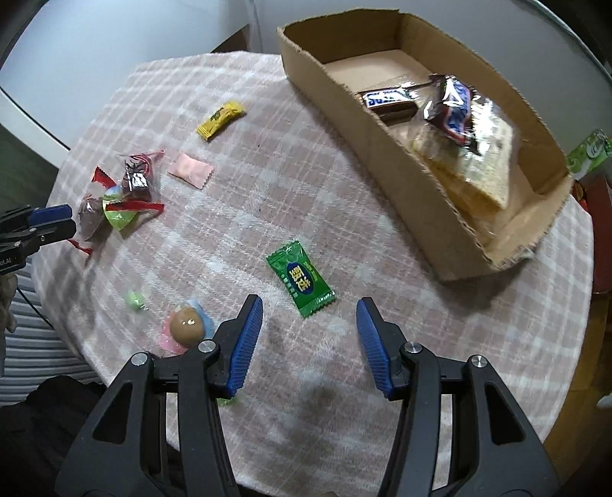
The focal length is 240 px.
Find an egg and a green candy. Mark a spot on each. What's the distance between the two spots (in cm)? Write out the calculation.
Egg: pixel (186, 325), depth ≈ 13.6 cm
Green candy: pixel (301, 283), depth ≈ 15.0 cm
Gap in the image plane ≈ 8.2 cm
Depth gap = 15.0 − 13.6 = 1.4 cm
Distance = √(gap in the image plane² + depth gap²) = √(8.2² + 1.4²) = 8.3 cm
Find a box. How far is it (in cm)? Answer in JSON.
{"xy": [383, 126], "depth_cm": 10.9}
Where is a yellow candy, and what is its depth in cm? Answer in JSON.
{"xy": [221, 119], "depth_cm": 18.7}
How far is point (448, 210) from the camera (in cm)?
9.7
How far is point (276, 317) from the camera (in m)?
0.149
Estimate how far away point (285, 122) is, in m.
0.190
